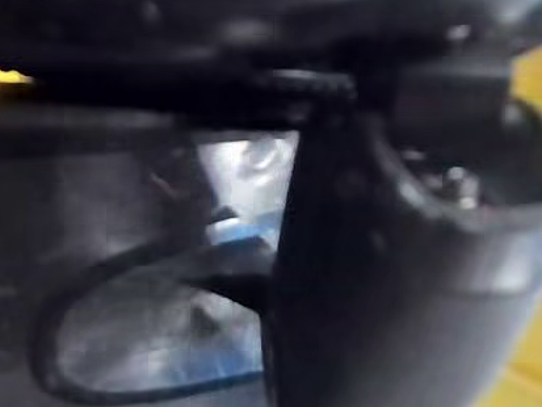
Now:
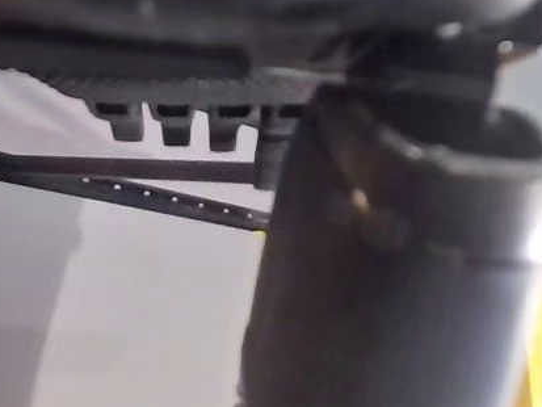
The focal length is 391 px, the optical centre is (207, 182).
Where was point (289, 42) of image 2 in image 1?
on the gripper
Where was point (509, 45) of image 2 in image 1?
on the gripper
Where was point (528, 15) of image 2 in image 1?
on the gripper
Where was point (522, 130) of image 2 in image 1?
on the gripper
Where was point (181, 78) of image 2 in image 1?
on the gripper
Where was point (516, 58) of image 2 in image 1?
on the gripper
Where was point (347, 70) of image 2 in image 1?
on the gripper
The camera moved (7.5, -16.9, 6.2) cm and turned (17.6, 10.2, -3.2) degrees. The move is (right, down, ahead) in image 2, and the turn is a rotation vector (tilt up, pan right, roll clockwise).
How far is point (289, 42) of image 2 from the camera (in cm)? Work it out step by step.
In image 1: it moves with the camera, so can't triangulate
Depth by eye ~ 5.0 cm
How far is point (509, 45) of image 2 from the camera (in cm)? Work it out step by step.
In image 1: it moves with the camera, so can't triangulate
Depth by eye ~ 5.3 cm
